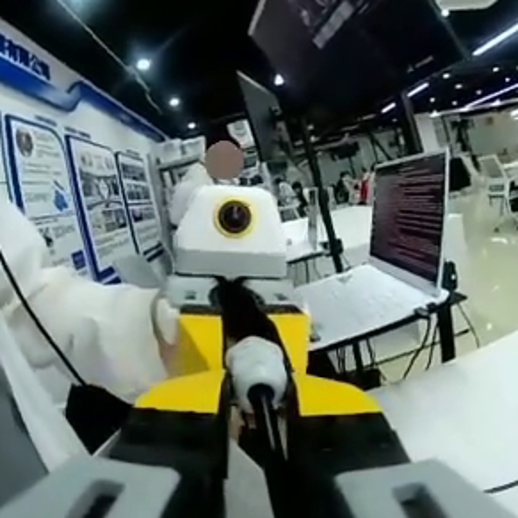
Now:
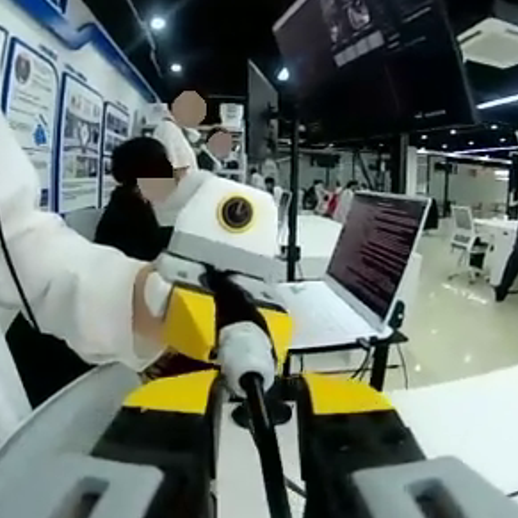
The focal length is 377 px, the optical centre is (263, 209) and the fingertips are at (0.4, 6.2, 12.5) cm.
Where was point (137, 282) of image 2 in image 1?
[152, 313]
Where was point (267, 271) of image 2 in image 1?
[283, 269]
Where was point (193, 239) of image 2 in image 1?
[197, 254]
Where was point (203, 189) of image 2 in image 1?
[195, 202]
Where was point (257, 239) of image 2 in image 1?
[262, 238]
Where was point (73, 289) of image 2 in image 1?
[96, 333]
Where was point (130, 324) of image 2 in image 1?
[159, 358]
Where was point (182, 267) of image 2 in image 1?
[191, 287]
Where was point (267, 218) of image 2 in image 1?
[266, 213]
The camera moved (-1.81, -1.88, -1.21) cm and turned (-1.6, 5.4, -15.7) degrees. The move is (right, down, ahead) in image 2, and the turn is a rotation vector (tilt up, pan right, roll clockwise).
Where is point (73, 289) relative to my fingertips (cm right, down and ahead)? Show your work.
In image 1: (96, 333)
Lens distortion: too large to triangulate
Depth by eye ≈ 31.4 cm
Right of the camera ≈ -17.7 cm
Down from the camera ≈ 7.4 cm
Offset = (right, down, depth) - fingertips = (-17.7, 7.4, 31.4) - (0.4, 6.2, 12.5) = (-18.1, 1.2, 18.9) cm
If I closed now, would that point be between the fingertips? no
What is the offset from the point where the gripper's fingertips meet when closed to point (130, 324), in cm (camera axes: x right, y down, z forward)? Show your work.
In image 1: (159, 358)
Lens distortion: too large to triangulate
Depth by eye ≈ 30.9 cm
Right of the camera ≈ -11.8 cm
Down from the camera ≈ 10.2 cm
Offset = (right, down, depth) - fingertips = (-11.8, 10.2, 30.9) - (0.4, 6.2, 12.5) = (-12.2, 4.0, 18.4) cm
If I closed now, would that point be between the fingertips? no
